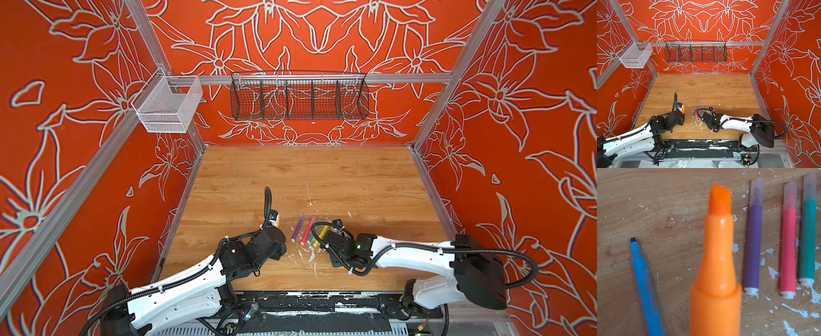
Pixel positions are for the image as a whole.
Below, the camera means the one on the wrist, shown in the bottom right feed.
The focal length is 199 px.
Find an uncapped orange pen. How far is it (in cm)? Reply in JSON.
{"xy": [714, 305], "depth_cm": 5.2}
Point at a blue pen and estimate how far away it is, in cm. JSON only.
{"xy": [649, 302], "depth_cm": 20.0}
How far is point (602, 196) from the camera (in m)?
0.250
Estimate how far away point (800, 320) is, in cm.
21.1
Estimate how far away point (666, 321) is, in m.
0.208
